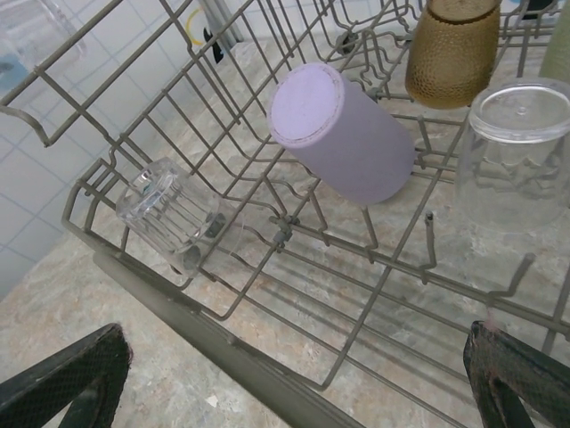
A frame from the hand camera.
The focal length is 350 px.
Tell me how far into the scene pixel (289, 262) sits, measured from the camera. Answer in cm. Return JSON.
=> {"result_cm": 35.6}
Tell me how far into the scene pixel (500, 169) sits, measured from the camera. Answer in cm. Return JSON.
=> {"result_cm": 21.3}
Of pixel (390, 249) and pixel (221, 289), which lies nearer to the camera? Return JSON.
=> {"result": "pixel (390, 249)"}
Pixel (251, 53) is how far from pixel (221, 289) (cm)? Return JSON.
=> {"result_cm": 50.0}
